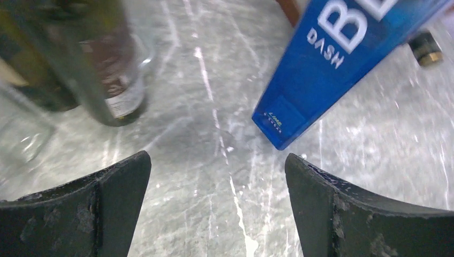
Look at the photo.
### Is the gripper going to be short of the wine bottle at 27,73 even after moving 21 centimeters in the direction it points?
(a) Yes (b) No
b

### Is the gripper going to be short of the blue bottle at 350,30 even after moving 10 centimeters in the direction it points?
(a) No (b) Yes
a

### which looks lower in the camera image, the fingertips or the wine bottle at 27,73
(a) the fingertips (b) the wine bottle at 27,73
a

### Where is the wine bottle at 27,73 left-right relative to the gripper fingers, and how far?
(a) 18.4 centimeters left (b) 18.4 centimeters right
a

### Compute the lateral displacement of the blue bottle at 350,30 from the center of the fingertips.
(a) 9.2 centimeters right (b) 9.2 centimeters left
a

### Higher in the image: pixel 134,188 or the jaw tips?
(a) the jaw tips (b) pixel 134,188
a

